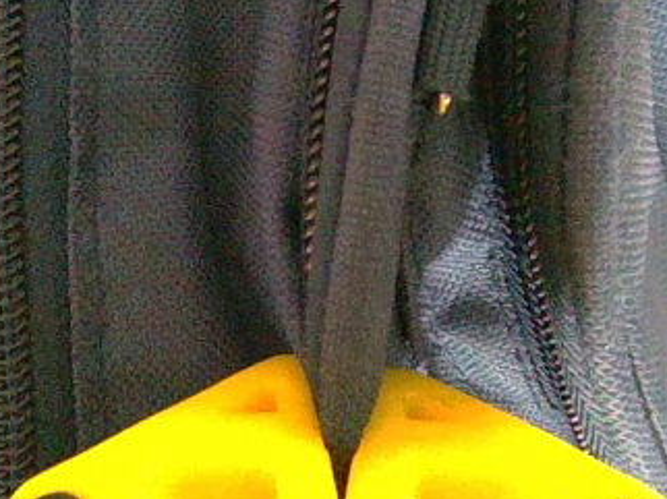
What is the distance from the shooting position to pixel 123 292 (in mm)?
100

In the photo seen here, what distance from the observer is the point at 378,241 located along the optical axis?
3.09 inches

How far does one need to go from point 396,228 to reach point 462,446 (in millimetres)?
21

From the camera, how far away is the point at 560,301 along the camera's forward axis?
0.316 ft

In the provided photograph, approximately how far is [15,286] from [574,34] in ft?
0.23

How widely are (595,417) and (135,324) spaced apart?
0.191 ft

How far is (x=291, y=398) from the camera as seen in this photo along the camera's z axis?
0.08 metres

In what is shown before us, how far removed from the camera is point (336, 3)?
0.268ft

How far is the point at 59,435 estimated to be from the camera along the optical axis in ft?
0.34

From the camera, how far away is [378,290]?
79 mm

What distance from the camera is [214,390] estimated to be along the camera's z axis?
84mm

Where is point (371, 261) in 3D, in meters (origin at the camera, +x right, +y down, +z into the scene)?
(0.004, 0.001, 0.079)

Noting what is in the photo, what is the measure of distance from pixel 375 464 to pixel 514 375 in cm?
3.6

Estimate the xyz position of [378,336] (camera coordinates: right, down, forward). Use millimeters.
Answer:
(4, 8, 79)

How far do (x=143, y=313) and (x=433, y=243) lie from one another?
0.120 feet

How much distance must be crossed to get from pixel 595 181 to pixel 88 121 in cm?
6.0

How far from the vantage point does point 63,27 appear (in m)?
0.10

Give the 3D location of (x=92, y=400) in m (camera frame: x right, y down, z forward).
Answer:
(-0.030, 0.018, 0.102)
